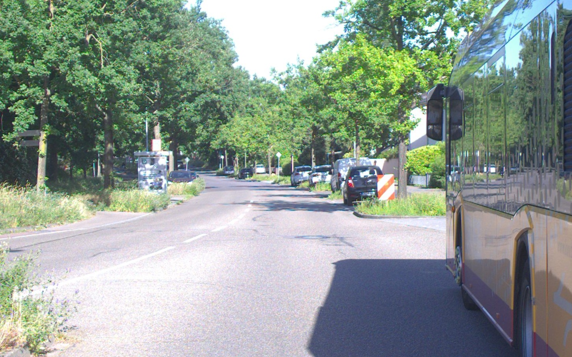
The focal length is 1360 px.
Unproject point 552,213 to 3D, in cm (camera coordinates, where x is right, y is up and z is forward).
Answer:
(151, -20, 771)

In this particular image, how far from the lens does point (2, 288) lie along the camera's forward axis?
10.7m

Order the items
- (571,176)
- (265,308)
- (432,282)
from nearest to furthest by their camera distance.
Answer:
(571,176)
(265,308)
(432,282)

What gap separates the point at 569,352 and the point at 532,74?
2.55 m

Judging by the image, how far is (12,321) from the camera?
9.06 m

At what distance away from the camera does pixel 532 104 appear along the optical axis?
9.42 metres

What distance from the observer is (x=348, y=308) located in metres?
14.8

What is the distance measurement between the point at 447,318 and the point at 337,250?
11.0 meters

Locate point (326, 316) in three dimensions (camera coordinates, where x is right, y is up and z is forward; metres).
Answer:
(0.42, -1.41, 14.01)

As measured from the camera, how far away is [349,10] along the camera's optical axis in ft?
138

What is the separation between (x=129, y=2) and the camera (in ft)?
140

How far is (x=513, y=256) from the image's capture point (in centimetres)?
989

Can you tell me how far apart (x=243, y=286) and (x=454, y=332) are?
519cm

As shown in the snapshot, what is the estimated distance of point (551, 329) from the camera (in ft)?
25.6

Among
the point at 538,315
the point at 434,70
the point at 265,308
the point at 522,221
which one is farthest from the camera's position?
the point at 434,70

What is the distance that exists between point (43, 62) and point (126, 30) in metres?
9.00

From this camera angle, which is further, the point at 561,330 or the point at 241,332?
the point at 241,332

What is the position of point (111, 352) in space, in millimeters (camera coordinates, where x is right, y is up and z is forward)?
(-1454, -1440, 11296)

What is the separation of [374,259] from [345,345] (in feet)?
34.9

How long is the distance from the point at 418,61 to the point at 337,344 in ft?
93.8

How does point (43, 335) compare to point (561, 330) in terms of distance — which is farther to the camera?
point (43, 335)

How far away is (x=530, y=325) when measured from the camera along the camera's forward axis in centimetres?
903
